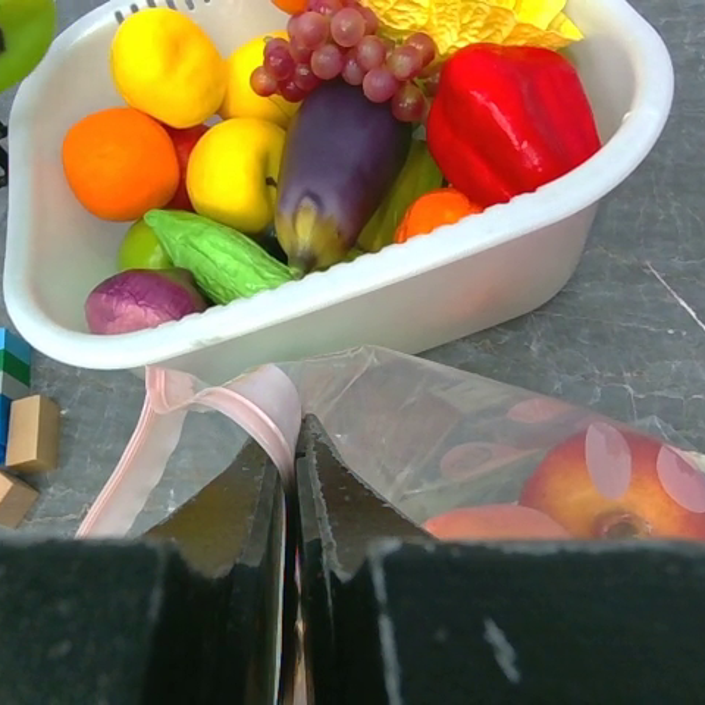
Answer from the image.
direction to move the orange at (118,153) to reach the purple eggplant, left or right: right
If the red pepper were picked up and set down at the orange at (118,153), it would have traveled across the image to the left.
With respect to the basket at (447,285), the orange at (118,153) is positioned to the left in the frame.
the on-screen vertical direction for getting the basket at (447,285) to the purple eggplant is up
